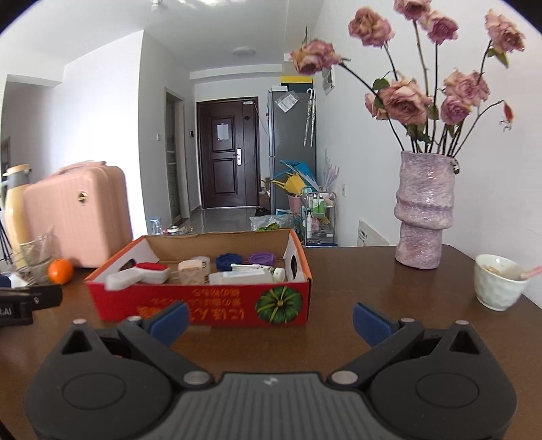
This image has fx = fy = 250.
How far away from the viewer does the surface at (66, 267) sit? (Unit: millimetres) About 425 millimetres
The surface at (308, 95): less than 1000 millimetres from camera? Nope
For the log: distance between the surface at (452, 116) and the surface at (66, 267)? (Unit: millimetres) About 820 millimetres
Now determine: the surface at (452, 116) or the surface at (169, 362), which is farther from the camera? The surface at (452, 116)
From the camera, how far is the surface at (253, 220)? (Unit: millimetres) About 2923 millimetres
